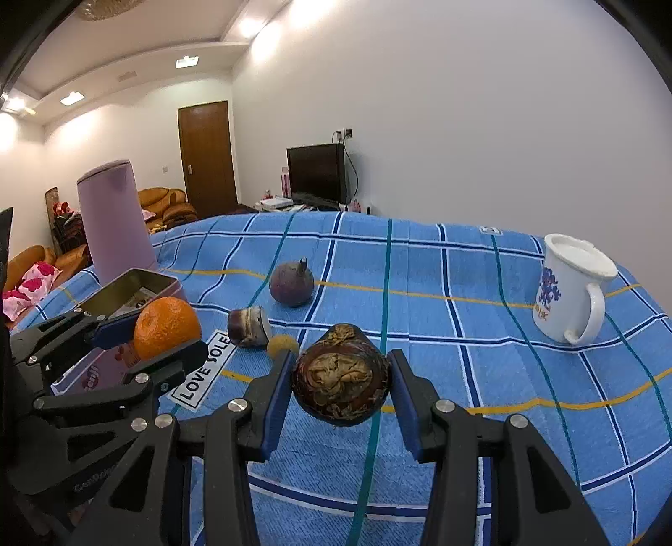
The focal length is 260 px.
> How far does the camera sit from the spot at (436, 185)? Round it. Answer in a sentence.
The estimated depth of the spot at (436, 185) from the camera is 1.3 m.
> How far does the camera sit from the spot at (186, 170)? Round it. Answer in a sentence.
The estimated depth of the spot at (186, 170) from the camera is 3.4 m.
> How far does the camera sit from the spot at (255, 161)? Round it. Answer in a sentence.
The estimated depth of the spot at (255, 161) from the camera is 3.1 m.
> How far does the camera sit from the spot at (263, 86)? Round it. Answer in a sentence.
The estimated depth of the spot at (263, 86) from the camera is 2.3 m.
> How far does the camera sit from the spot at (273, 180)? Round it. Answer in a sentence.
The estimated depth of the spot at (273, 180) from the camera is 2.8 m.
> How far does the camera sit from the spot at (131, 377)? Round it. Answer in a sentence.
The estimated depth of the spot at (131, 377) from the camera is 0.1 m.
